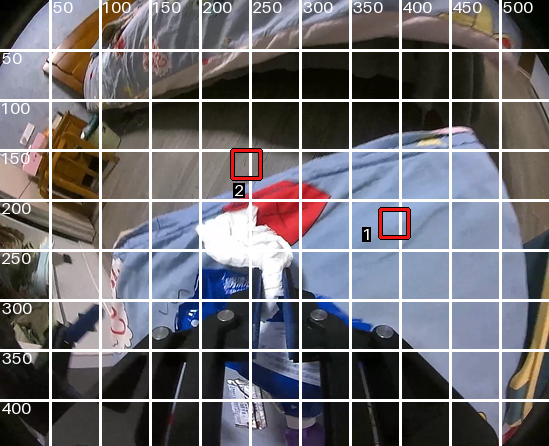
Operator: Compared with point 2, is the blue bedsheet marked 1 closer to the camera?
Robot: Yes
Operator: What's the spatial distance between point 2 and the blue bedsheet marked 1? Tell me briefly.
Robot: The 3D distance between point 2 and the blue bedsheet marked 1 comes to 445 millimetres.
